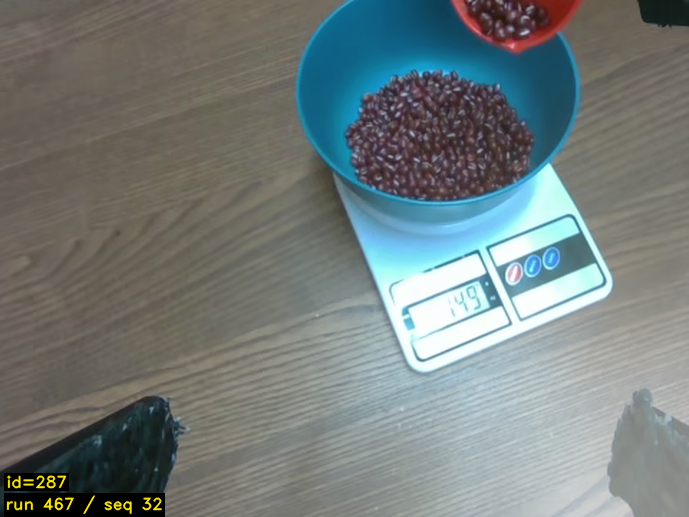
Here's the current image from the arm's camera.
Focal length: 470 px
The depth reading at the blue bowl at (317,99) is 0.298 meters.
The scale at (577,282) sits 0.256 meters from the gripper's fingertips.
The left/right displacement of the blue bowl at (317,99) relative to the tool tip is 0.054 meters left.
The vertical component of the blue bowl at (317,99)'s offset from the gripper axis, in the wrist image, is 0.033 meters up.
